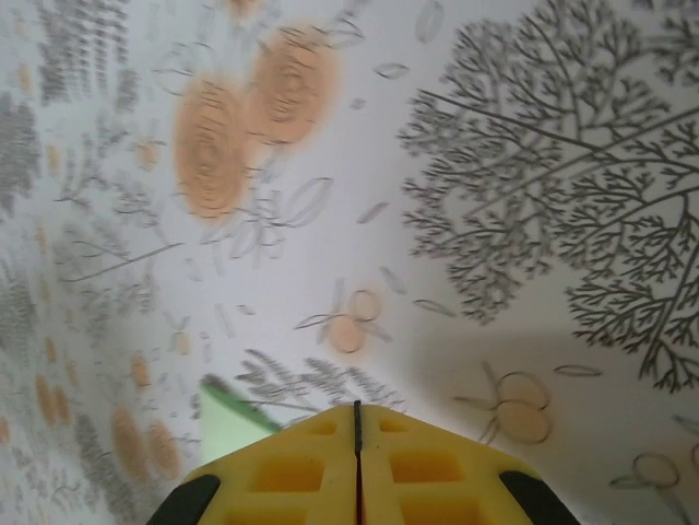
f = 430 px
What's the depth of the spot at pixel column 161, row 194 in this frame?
17 cm
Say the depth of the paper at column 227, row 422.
16 cm
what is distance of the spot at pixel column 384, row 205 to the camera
10 cm
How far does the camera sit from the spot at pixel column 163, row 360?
18 cm
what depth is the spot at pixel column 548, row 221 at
8 cm
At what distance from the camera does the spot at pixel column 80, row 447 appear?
28 cm
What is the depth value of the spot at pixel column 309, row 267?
12 cm
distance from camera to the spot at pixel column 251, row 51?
12 cm
